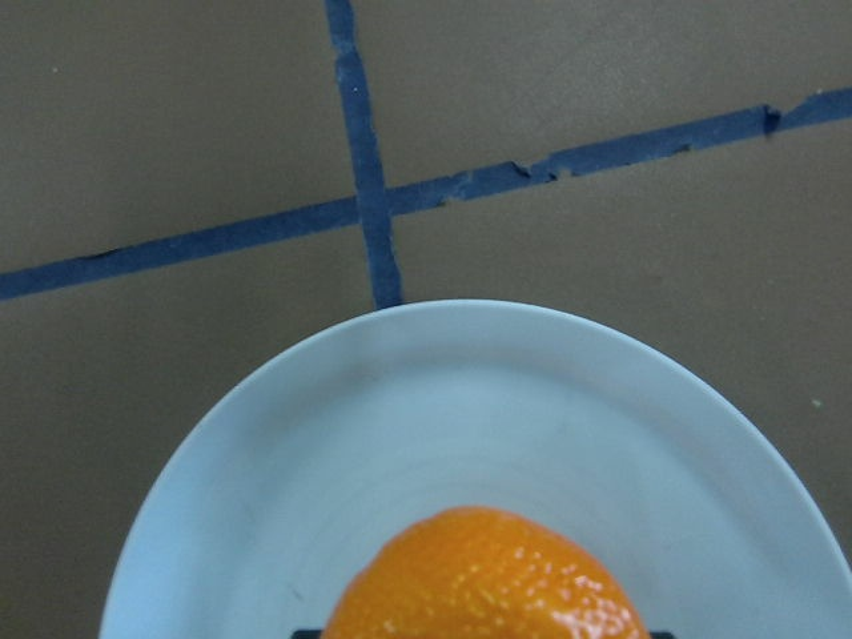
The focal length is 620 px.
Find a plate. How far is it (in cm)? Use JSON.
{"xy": [413, 412], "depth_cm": 17.8}
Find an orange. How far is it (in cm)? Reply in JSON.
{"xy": [474, 571], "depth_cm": 13.2}
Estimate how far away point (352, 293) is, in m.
0.195
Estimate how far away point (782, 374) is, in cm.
17.0
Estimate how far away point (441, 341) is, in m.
0.174
